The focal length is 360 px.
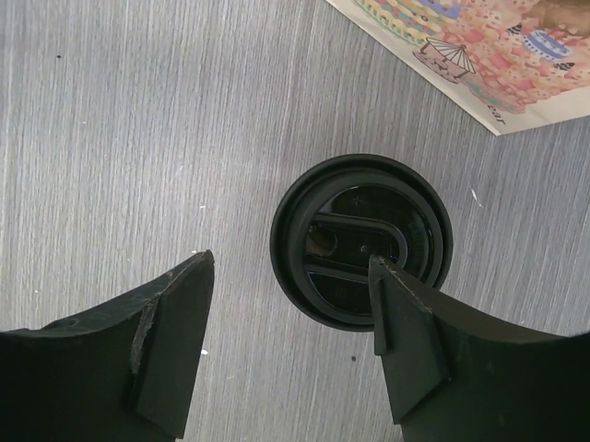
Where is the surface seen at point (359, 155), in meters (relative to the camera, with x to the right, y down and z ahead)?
(0.030, -0.031, 0.172)

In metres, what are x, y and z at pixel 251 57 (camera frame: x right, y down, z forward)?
(-0.032, -0.115, 0.254)

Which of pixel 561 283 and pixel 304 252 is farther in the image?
pixel 561 283

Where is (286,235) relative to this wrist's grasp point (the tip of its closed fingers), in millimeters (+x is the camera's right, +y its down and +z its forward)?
(-2, -11, 18)

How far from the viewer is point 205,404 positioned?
289mm

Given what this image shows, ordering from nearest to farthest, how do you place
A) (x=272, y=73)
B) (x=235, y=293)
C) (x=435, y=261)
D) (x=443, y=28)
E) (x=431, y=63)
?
(x=435, y=261)
(x=443, y=28)
(x=431, y=63)
(x=272, y=73)
(x=235, y=293)

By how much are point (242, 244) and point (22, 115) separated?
18.2cm

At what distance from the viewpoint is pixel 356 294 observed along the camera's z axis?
16.8cm

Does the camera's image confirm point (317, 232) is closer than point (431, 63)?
Yes

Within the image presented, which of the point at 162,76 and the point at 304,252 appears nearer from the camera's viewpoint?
the point at 304,252

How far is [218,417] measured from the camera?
0.291 metres

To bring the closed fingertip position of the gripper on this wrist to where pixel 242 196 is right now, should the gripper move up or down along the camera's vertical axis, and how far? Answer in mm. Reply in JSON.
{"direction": "up", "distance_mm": 36}

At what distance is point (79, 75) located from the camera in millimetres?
253

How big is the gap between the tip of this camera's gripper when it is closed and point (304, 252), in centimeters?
1.8

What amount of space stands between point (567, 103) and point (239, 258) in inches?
8.77

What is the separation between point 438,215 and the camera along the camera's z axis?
169 millimetres

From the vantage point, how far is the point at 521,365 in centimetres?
4.9

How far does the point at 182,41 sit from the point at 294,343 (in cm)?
23.8

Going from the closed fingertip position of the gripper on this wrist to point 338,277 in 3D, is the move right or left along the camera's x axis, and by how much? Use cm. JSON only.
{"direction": "right", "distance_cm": 2.2}

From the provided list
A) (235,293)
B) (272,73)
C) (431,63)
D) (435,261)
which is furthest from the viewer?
(235,293)

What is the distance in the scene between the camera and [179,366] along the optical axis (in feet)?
0.349

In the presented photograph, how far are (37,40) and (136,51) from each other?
0.225 ft

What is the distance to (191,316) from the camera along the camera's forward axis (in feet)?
0.387

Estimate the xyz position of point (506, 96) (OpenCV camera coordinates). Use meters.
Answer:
(0.126, -0.074, 0.214)

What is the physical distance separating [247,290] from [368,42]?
0.202m

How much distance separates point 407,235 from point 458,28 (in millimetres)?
112

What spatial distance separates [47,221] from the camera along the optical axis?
0.266 metres
